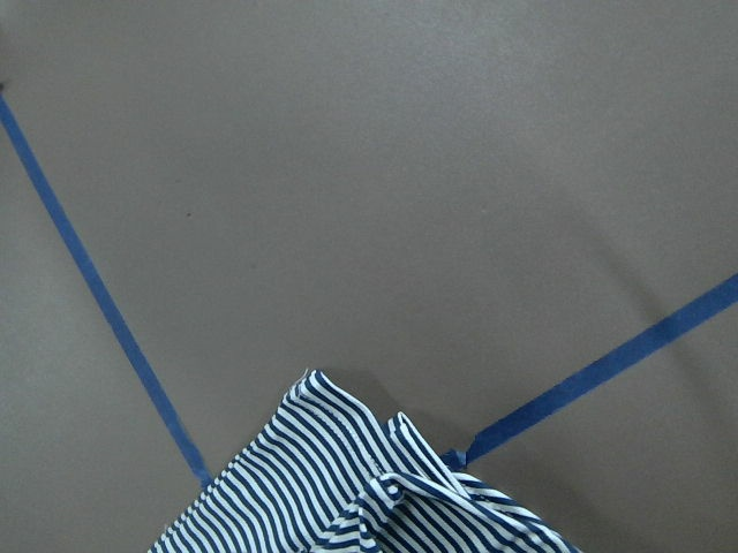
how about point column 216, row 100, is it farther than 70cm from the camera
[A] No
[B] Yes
A
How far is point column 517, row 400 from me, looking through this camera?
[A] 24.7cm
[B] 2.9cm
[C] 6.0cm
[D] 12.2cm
A
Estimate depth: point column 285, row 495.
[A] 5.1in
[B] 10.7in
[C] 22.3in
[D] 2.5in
B
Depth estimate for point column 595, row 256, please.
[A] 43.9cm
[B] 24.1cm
B
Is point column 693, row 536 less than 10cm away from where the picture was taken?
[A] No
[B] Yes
A
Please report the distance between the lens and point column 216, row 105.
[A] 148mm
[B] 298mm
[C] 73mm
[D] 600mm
B
